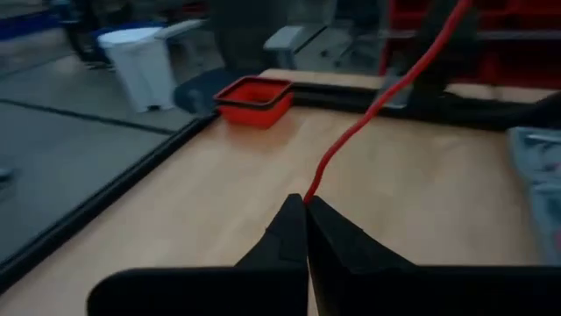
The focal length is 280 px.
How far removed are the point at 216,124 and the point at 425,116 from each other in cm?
37.0

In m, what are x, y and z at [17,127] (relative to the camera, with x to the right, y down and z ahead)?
(-2.238, -0.276, 2.370)

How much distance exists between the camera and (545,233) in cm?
26.6

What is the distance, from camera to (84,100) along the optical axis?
8.963 ft

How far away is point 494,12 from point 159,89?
2271mm

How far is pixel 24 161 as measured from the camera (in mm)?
1934

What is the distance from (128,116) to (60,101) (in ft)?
3.274

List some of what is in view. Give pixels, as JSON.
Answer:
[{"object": "red cord", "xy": [308, 195]}, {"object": "red bin", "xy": [255, 98]}]

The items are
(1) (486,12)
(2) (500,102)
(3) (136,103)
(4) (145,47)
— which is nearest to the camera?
(2) (500,102)

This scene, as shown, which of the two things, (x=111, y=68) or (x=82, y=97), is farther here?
(x=111, y=68)

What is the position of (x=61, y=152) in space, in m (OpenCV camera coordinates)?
(-1.571, -0.059, 2.001)

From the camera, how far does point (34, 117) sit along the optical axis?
250.4cm

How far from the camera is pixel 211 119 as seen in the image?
0.538 meters

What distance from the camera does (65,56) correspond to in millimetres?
3973

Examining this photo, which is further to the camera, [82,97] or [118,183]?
[82,97]

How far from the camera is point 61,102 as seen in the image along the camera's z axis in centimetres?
273.6

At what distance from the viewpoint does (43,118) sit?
247.4 cm

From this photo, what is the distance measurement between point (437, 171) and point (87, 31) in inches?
156.06
